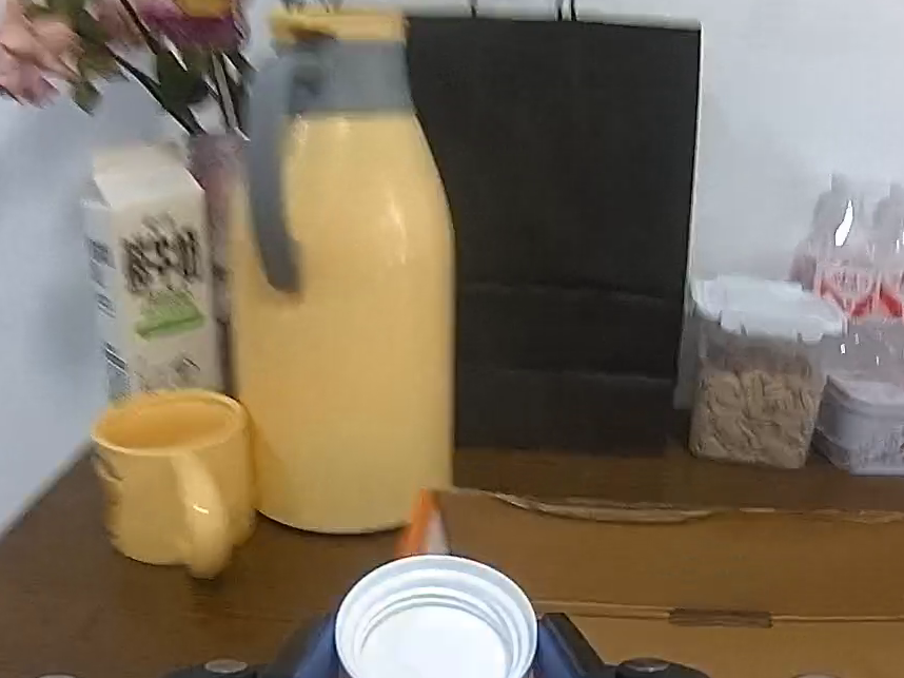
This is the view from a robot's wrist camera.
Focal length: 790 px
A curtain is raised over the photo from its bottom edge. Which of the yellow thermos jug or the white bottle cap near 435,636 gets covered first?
the white bottle cap
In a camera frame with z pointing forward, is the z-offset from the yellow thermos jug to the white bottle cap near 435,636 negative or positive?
negative
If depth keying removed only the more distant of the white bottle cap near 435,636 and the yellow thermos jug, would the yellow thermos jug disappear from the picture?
yes
